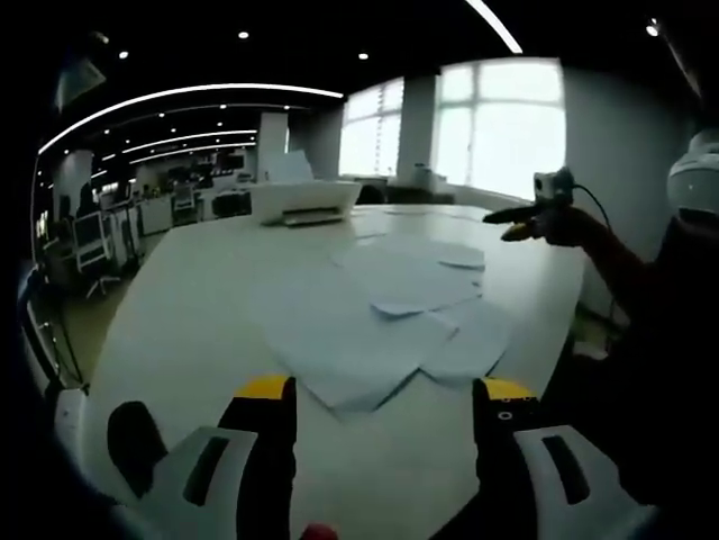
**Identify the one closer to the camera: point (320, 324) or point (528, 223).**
point (320, 324)

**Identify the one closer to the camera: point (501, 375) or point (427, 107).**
point (501, 375)

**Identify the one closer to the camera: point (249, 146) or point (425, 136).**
point (425, 136)

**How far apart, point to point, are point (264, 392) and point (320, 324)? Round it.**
21 cm

